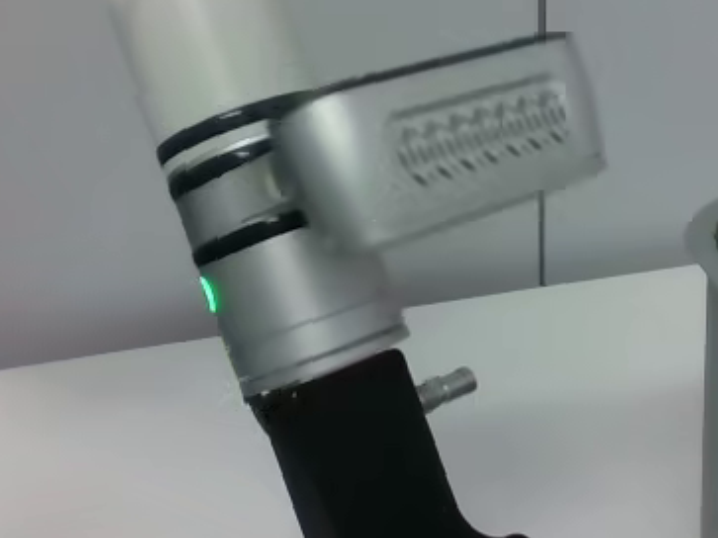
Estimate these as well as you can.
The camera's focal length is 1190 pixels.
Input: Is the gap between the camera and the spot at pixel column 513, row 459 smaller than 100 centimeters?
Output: yes
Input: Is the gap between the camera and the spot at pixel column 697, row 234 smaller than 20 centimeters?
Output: no
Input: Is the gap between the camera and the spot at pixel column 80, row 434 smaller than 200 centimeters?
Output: yes
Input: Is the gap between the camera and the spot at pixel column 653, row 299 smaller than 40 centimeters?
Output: no
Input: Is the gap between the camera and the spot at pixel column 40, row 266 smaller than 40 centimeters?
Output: no
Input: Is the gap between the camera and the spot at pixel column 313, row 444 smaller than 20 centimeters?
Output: no
